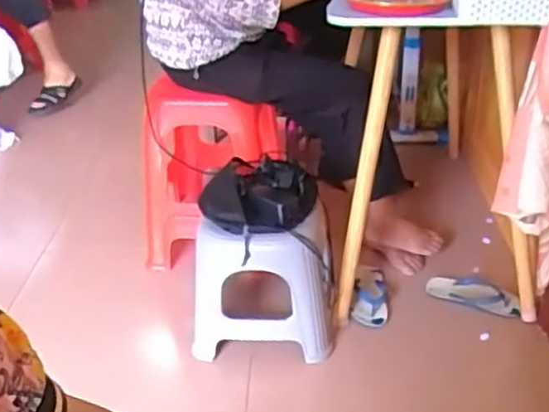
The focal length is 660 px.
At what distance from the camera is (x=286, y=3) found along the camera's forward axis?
1.505 m

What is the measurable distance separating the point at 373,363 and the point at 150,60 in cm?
90.8

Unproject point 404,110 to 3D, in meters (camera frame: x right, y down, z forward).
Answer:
(0.494, -0.362, 2.468)

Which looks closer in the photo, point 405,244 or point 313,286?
point 313,286

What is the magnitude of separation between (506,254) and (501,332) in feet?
1.132

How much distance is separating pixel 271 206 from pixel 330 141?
413mm

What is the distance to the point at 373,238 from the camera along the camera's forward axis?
1.786 m

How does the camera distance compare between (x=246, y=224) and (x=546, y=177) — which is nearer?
(x=546, y=177)

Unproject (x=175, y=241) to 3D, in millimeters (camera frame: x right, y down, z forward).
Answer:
(-258, 94, 1788)

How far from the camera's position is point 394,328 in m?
1.600

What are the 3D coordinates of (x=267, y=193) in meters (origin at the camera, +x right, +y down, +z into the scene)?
(-0.015, -0.027, 1.437)

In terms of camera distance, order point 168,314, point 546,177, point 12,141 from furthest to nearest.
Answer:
point 12,141
point 168,314
point 546,177

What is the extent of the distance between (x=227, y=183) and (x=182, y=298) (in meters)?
0.584

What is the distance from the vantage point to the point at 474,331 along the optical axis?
5.112ft

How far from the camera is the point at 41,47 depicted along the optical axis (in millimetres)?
2689

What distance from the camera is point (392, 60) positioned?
143.2 centimetres

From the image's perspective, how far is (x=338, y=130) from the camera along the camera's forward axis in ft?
5.485

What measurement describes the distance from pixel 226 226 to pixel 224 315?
0.217 metres

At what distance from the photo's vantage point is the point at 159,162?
1685 mm

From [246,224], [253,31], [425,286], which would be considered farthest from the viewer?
[425,286]

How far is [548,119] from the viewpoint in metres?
1.189

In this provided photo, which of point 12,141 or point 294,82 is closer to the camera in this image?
point 294,82

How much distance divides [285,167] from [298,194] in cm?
7.9
